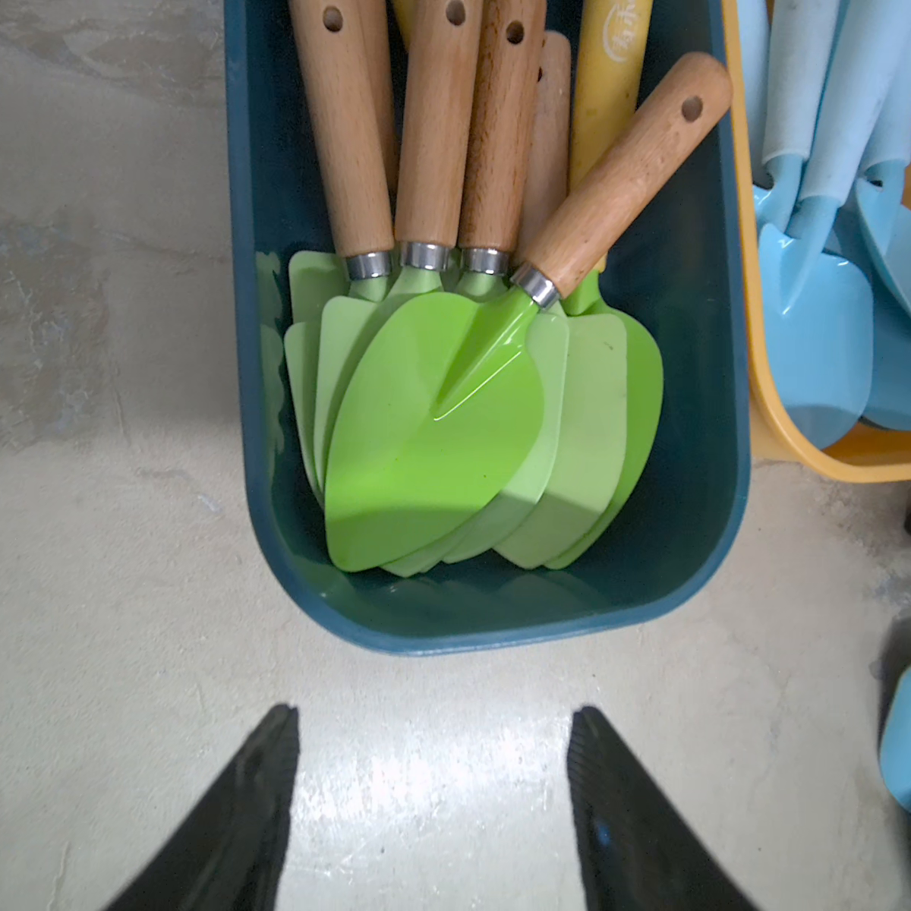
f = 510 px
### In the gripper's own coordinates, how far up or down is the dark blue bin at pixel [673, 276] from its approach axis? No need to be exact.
5 centimeters up

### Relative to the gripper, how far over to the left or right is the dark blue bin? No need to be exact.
9 centimeters right

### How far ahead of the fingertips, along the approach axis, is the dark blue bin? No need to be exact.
14 centimeters

